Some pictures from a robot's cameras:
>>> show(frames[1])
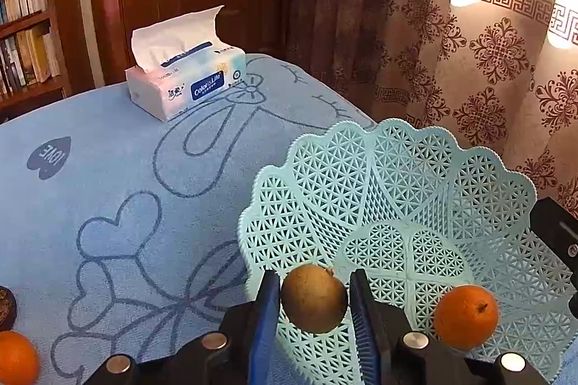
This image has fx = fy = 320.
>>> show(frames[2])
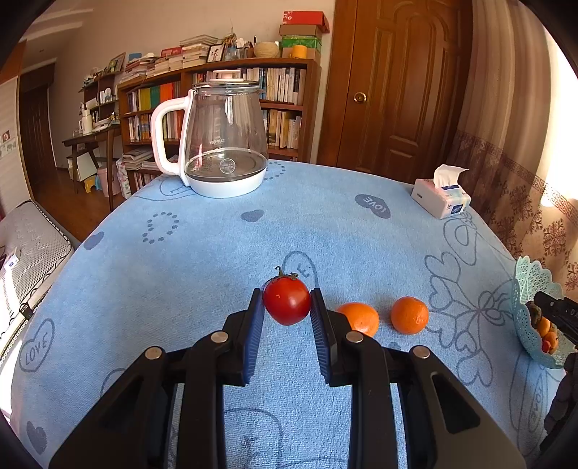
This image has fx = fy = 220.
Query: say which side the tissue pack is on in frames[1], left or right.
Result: left
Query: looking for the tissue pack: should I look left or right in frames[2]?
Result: right
